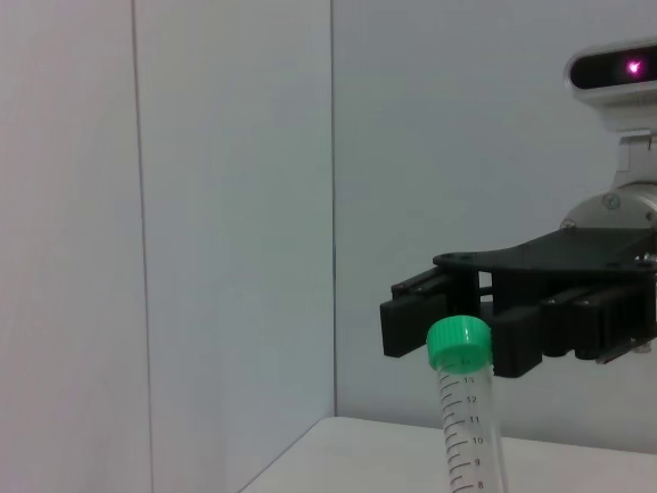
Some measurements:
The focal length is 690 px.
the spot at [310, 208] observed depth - 81 centimeters
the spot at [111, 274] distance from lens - 48 centimeters
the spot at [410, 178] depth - 85 centimeters
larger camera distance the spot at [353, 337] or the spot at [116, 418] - the spot at [353, 337]
